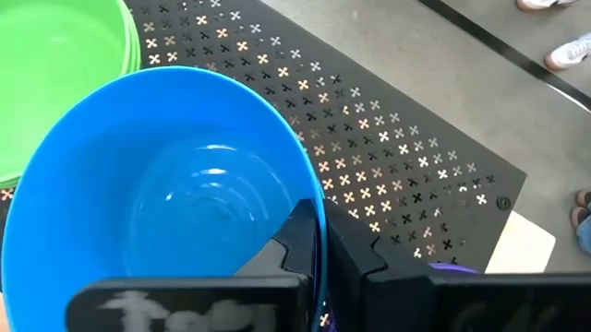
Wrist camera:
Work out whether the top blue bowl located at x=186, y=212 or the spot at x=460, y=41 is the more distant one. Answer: the spot at x=460, y=41
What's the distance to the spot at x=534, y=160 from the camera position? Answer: 134.1 cm
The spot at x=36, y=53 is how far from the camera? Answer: 17.0 cm
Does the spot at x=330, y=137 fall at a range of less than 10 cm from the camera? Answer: no
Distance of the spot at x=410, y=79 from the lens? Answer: 132.3 cm
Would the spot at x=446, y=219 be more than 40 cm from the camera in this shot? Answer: no
